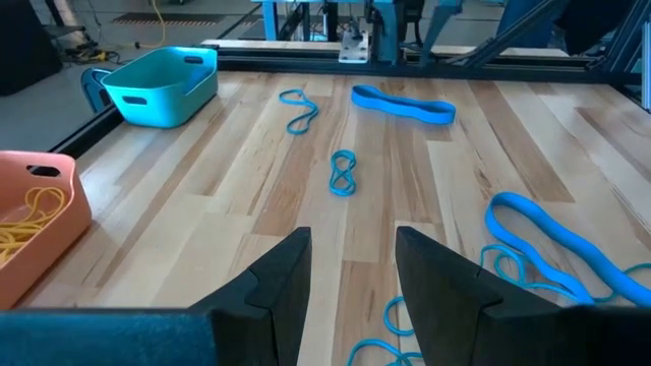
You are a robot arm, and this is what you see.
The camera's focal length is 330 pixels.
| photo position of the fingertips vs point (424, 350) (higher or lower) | Higher. |
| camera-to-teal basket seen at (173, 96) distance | 40 centimeters. |
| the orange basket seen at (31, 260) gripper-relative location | Left: 23 centimeters, down: 8 centimeters, forward: 11 centimeters. |
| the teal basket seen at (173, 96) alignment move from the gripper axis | Left: 20 centimeters, up: 2 centimeters. |
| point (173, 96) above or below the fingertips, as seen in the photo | Above. |
